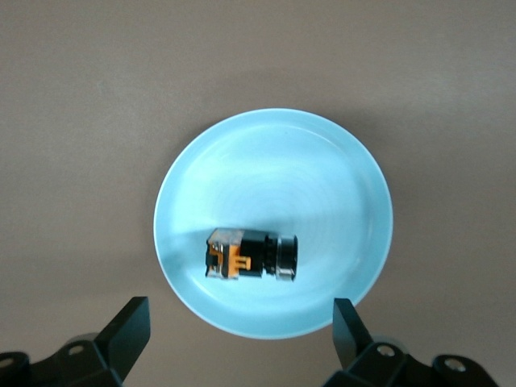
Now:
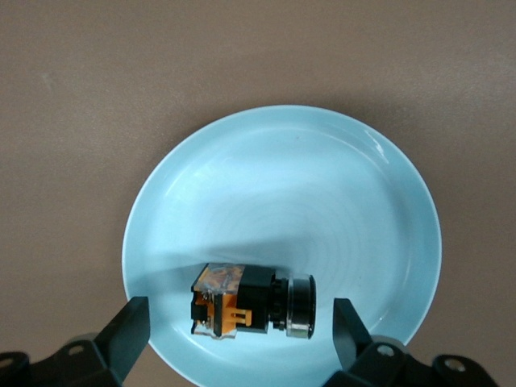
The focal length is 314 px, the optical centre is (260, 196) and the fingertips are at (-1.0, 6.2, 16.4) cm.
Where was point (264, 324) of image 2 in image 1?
[260, 270]
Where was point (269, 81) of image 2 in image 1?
[265, 90]
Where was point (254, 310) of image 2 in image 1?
[252, 258]
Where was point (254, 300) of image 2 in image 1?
[252, 252]
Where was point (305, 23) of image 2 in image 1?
[292, 48]
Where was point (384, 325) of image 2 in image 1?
[352, 278]
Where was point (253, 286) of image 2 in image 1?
[252, 242]
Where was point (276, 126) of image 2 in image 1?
[270, 124]
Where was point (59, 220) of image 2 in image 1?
[103, 194]
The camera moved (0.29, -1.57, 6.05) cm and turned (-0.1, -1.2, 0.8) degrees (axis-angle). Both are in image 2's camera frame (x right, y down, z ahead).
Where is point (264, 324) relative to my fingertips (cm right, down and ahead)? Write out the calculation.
In image 1: (260, 270)
Lens distortion: small
With the camera's turn undone = (260, 270) rotated by (0.1, 1.2, -0.8) degrees = (268, 269)
Parallax in y = 269 − 324 = -55 px
Pixels from centre = 269 − 196 = 73 px
Depth = (focal length × move down − pixels from centre × move ahead) / parallax = (314 × (-1.57) − 73 × 6.05) / (-55) = (-492.98 − 441.65) / (-55) = -934.63 / (-55) = 17.0 cm
Right of the camera = (x − centre x) × depth / focal length = (264 − 260) × 17.0 / 314 = 0.2 cm
Down from the camera = (y − centre y) × depth / focal length = (324 − 196) × 17.0 / 314 = 6.9 cm
From the fingertips = (right, down, depth) − fingertips = (0.2, 6.9, 17.0) − (-1.0, 6.2, 16.4) = (1.2, 0.7, 0.6) cm
Is that point where the fingertips would close? maybe
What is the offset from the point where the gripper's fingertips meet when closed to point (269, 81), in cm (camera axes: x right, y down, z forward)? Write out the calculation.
In image 1: (265, 90)
Lens distortion: small
With the camera's turn undone = (265, 90) rotated by (0.1, 1.2, -0.8) degrees = (270, 89)
Parallax in y = 89 − 81 = 8 px, too small to triangulate
Estimated depth ≈ 17.9 cm
Right of the camera = (x − centre x) × depth / focal length = (269 − 260) × 17.9 / 314 = 0.5 cm
Down from the camera = (y − centre y) × depth / focal length = (81 − 196) × 17.9 / 314 = -6.6 cm
From the fingertips = (right, down, depth) − fingertips = (0.5, -6.6, 17.9) − (-1.0, 6.2, 16.4) = (1.5, -12.8, 1.5) cm
Is that point where the fingertips would close? no
